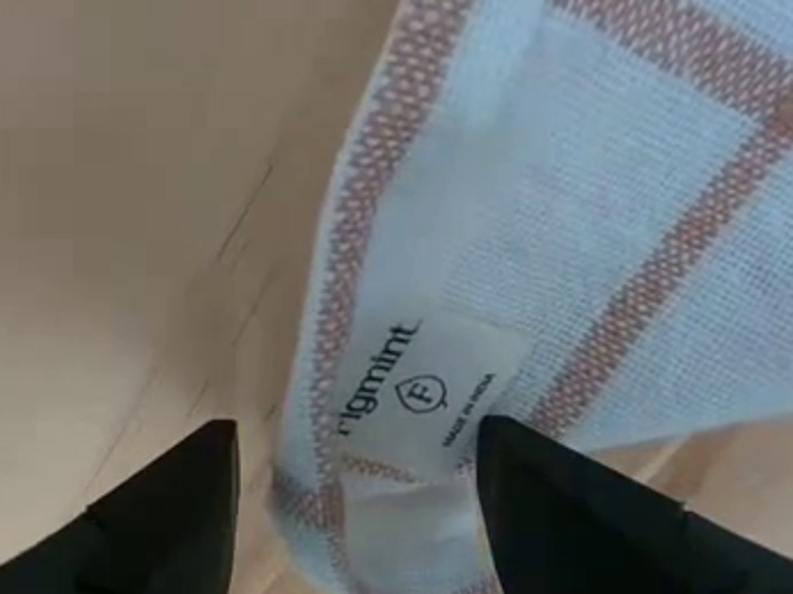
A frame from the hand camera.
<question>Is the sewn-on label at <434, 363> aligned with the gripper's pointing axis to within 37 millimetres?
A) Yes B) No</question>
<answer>A) Yes</answer>
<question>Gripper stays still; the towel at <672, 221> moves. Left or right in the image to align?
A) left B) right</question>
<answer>A) left</answer>
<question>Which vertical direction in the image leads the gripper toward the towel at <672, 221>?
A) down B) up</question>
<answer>B) up</answer>
